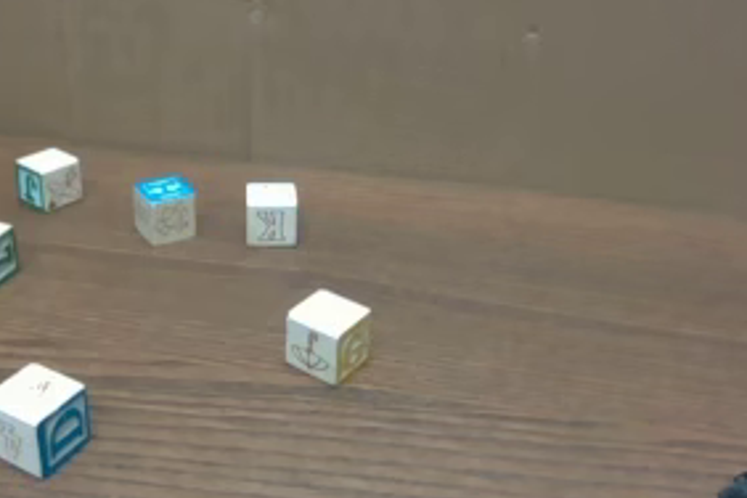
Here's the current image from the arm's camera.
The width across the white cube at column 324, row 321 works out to 3.9 cm.
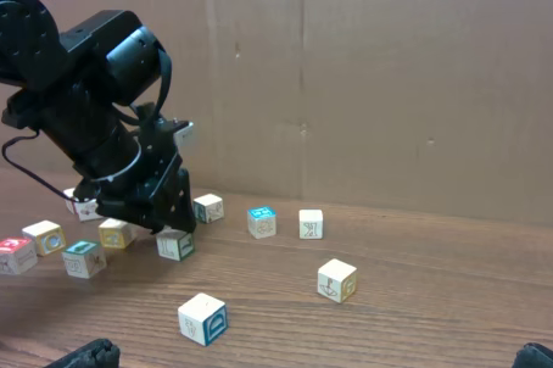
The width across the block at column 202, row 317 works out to 4.4 cm.
